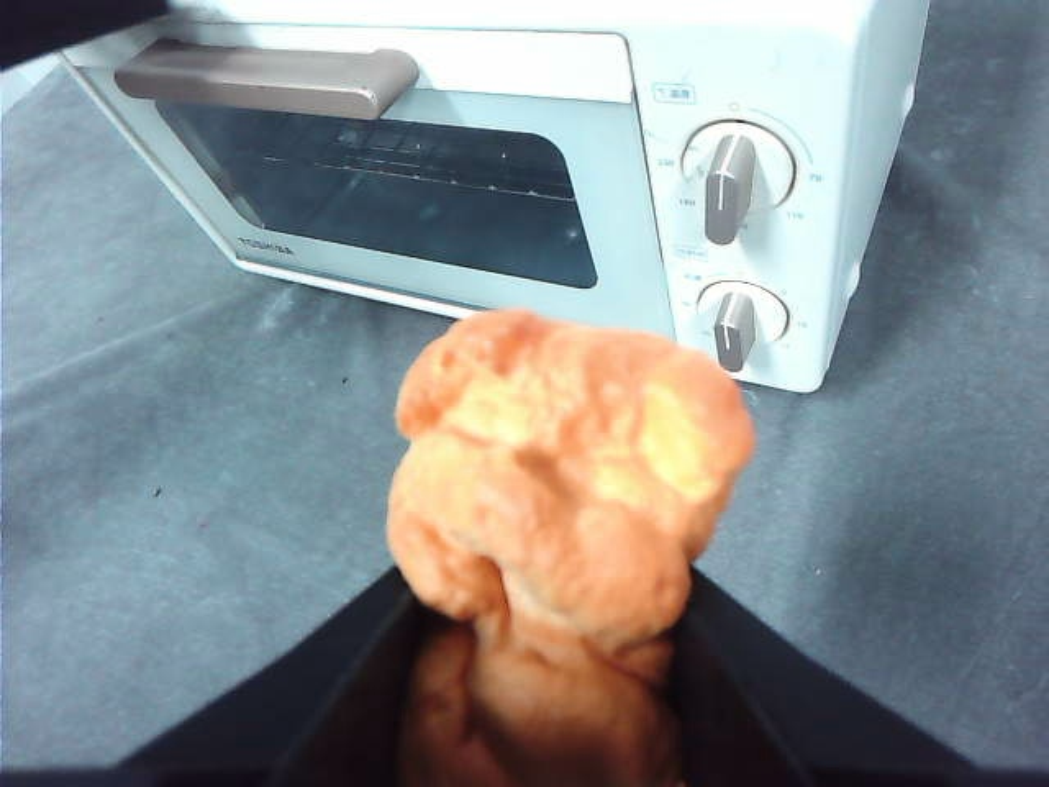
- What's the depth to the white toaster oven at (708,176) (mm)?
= 227
